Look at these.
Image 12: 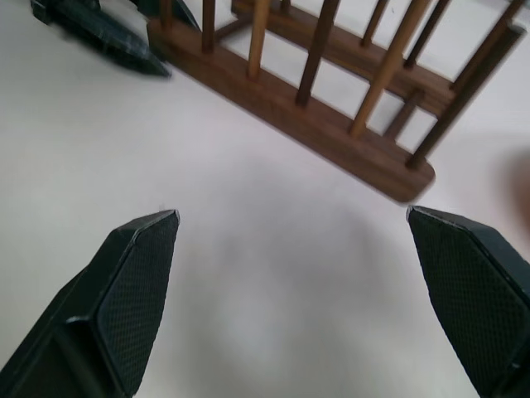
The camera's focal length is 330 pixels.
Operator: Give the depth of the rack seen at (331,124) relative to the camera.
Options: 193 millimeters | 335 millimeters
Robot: 193 millimeters
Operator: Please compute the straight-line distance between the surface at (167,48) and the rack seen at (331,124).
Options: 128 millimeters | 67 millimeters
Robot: 128 millimeters
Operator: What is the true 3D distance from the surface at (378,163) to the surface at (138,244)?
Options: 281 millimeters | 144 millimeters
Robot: 144 millimeters
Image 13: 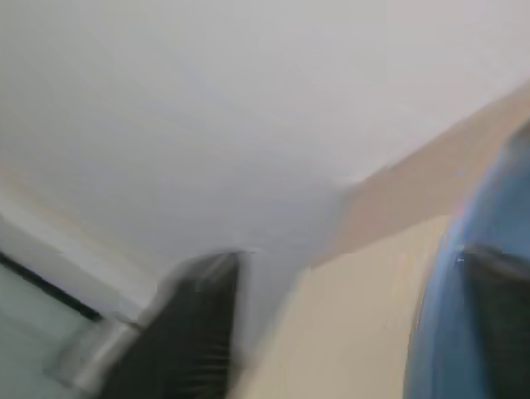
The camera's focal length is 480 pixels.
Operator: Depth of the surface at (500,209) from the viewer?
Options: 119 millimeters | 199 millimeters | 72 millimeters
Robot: 119 millimeters
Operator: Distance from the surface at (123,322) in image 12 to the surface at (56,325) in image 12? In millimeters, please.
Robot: 13 millimeters
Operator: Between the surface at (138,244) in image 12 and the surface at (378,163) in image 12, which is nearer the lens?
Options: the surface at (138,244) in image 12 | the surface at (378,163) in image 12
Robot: the surface at (138,244) in image 12
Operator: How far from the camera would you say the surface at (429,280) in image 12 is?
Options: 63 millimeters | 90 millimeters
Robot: 90 millimeters
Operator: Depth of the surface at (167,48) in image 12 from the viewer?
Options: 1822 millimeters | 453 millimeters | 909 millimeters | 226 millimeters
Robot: 226 millimeters
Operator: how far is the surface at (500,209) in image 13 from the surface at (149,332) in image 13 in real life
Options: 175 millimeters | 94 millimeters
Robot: 94 millimeters
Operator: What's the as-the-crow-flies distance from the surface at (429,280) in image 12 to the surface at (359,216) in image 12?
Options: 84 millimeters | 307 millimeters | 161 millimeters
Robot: 84 millimeters
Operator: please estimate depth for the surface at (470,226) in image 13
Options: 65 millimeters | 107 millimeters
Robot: 107 millimeters
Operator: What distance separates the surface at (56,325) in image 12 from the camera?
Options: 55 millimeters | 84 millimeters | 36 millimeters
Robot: 55 millimeters
